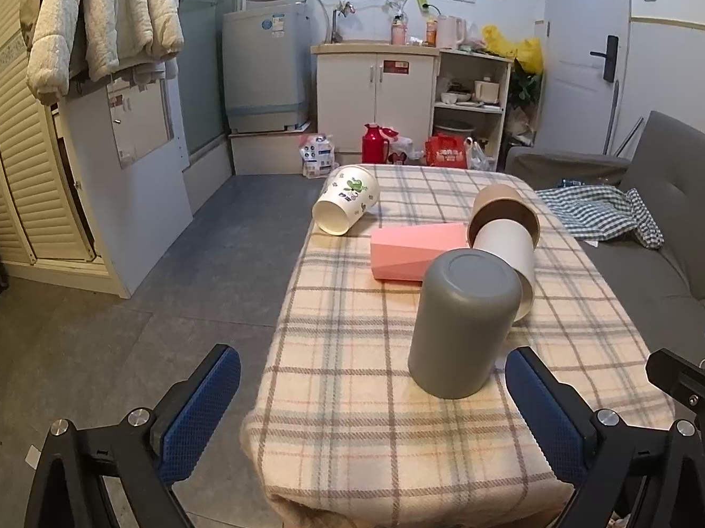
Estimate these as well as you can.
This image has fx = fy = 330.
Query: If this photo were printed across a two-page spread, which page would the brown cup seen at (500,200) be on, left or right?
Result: Right
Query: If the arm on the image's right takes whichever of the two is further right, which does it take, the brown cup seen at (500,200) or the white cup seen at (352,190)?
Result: The brown cup
